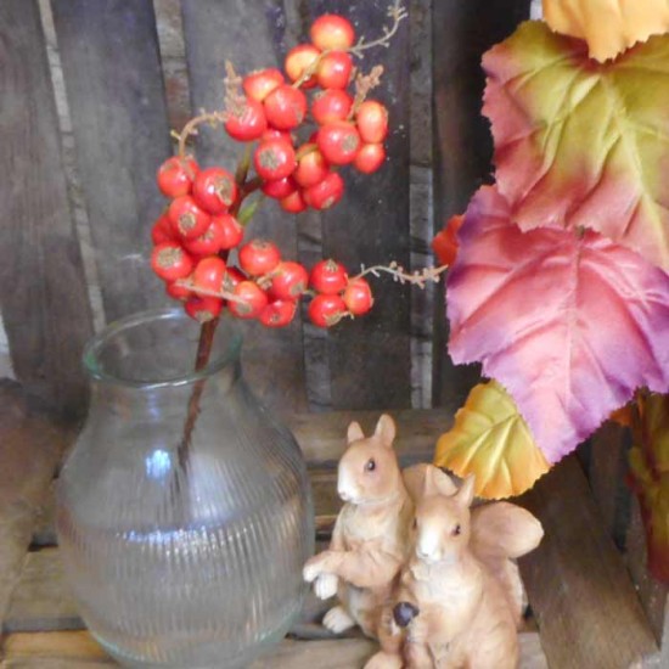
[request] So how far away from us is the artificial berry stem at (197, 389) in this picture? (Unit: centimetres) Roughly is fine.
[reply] About 73 cm from the camera.
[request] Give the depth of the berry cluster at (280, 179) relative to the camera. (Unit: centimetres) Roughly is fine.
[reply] About 67 cm.
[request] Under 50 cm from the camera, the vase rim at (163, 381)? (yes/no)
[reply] No
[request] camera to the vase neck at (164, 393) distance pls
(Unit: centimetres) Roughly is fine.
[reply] About 73 cm from the camera.
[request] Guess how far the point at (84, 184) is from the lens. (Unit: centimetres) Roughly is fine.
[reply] Somewhere near 90 cm.
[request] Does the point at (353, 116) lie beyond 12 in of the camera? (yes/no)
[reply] Yes
